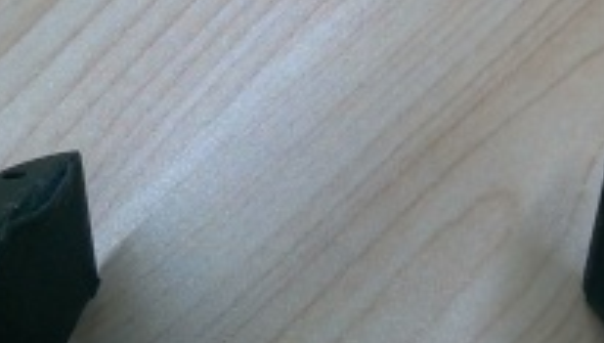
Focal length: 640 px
Q: Could you estimate how far the point at (86,21) is from the camera?
Options: 0.03 m | 0.08 m | 0.05 m | 0.13 m
A: 0.13 m
Q: Give me the depth of the point at (233,268).
Options: 0.15 m | 0.07 m | 0.10 m
A: 0.10 m
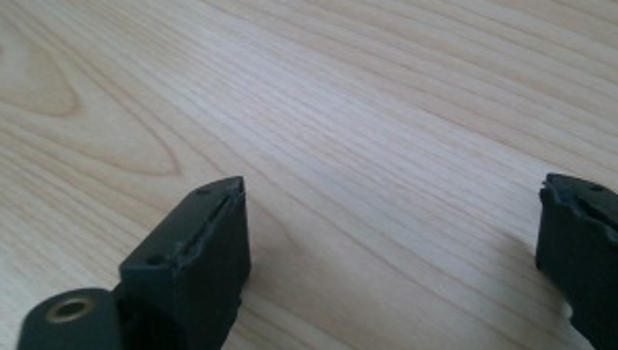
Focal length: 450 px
Q: Could you estimate how far the point at (535,189) is from the camera?
Options: 0.04 m | 0.07 m | 0.11 m
A: 0.11 m
Q: Give me the depth of the point at (537,103).
Options: 0.12 m | 0.08 m
A: 0.12 m
